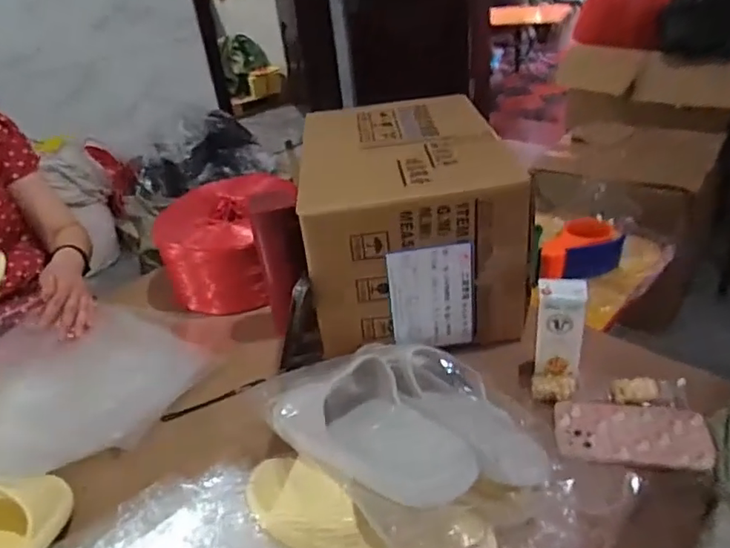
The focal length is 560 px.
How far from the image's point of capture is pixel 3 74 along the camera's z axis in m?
2.112

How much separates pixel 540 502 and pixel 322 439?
216 millimetres

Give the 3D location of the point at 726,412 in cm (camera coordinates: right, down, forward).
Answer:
(38.8, 14.8, 60.2)

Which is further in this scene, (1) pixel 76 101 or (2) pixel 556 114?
(2) pixel 556 114

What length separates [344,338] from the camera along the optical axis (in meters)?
0.753

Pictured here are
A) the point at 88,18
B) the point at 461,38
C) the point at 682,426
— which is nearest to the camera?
the point at 682,426

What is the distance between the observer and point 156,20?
2293mm

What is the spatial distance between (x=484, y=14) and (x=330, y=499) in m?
2.454

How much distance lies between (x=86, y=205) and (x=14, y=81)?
529 mm

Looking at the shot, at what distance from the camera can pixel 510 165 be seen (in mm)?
687

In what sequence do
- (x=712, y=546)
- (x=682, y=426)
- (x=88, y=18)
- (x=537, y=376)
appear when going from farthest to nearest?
(x=88, y=18)
(x=537, y=376)
(x=682, y=426)
(x=712, y=546)

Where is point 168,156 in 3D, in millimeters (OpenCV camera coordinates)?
(-811, -484, 2312)

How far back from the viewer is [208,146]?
233.7 centimetres

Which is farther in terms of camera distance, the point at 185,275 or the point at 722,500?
the point at 185,275

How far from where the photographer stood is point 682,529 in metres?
0.537

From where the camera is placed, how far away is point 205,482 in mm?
597

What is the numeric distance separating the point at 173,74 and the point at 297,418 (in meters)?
2.230

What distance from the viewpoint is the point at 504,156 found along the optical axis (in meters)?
0.722

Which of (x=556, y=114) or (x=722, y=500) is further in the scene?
(x=556, y=114)

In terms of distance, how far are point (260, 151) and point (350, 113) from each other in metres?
1.491

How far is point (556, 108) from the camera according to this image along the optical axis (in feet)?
8.518

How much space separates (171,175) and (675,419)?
2.139 metres

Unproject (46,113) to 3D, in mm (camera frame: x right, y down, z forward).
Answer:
(-1273, -639, 2244)
